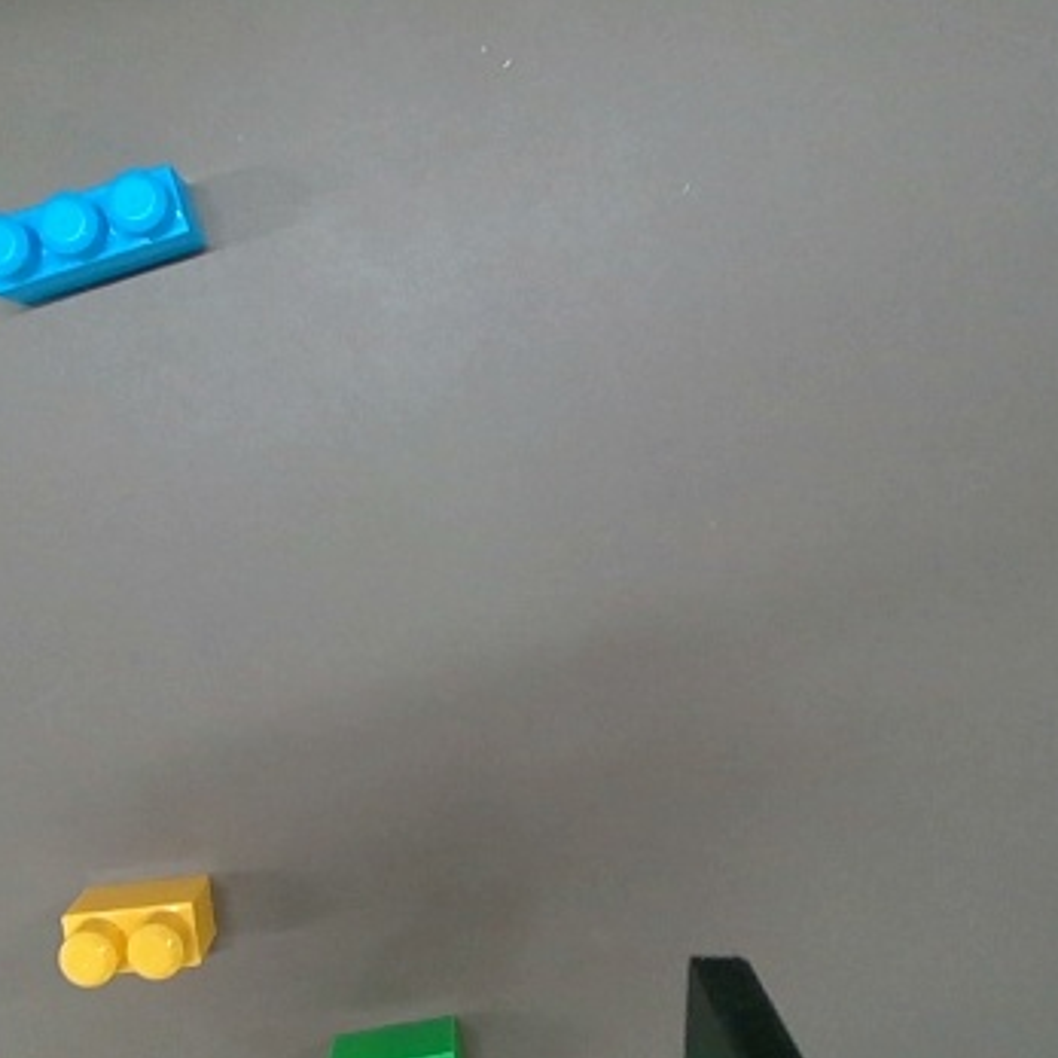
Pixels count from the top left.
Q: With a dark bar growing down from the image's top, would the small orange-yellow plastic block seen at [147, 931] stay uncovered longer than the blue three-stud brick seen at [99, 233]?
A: yes
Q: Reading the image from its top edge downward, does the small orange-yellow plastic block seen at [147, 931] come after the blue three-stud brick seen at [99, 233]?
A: yes
